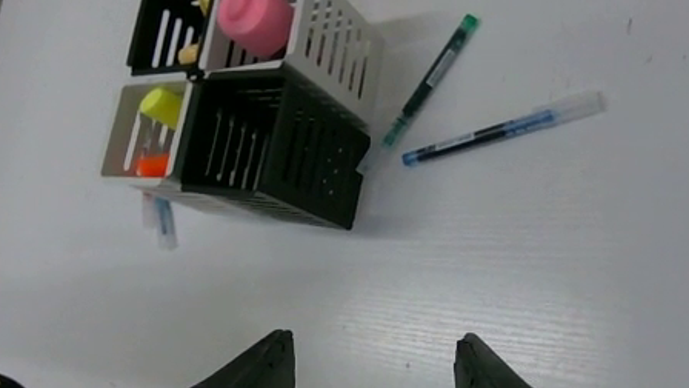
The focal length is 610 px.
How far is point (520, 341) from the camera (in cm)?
38.2
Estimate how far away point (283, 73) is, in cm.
38.6
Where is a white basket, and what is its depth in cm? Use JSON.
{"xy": [332, 46], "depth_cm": 42.7}
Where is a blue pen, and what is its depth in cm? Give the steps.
Pixel: (575, 108)
Opposite edges: (402, 157), (603, 100)
Span in the image = sqrt((603 - 402)^2 + (157 - 100)^2) = 209 px
Physical span: about 14.3 cm
Depth = focal length * physical span / span in the image = 610 * 14.3 / 209 = 41.7 cm
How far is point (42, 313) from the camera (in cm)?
63.9
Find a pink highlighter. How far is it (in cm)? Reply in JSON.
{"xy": [254, 16], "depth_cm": 37.9}
